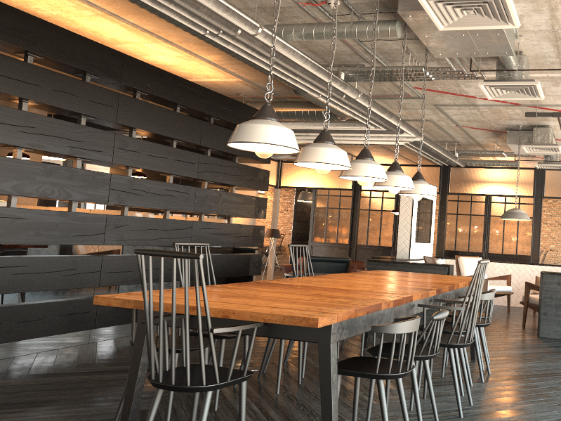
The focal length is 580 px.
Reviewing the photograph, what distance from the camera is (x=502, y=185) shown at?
1118cm

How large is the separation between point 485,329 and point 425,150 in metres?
3.61

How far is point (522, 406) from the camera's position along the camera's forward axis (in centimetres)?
388

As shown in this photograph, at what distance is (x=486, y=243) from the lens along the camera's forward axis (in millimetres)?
12253

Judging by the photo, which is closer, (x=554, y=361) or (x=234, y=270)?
(x=554, y=361)

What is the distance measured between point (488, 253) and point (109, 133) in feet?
28.6

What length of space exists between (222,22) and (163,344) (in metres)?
2.90

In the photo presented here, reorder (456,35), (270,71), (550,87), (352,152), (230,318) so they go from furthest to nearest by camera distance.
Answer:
(352,152) → (550,87) → (456,35) → (270,71) → (230,318)

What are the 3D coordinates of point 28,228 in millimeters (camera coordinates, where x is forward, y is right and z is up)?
(5480, -1944, -137)

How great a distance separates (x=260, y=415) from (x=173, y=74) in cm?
415

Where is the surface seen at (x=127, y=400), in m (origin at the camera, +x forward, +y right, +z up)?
(3.25, -0.72, -0.95)

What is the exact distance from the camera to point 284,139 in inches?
118

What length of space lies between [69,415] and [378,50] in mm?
4224

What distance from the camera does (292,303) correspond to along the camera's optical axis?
3.00 meters

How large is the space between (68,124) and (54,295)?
4.87ft

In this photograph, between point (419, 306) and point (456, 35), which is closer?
point (419, 306)

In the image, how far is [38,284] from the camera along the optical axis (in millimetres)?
5587

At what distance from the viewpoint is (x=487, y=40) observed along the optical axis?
4653 millimetres

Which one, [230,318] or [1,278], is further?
[1,278]

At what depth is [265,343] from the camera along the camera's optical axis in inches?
245

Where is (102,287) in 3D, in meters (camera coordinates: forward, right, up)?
(6.23, -1.60, -0.72)

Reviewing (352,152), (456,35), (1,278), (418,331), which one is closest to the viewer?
(456,35)

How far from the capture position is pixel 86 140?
19.3 feet
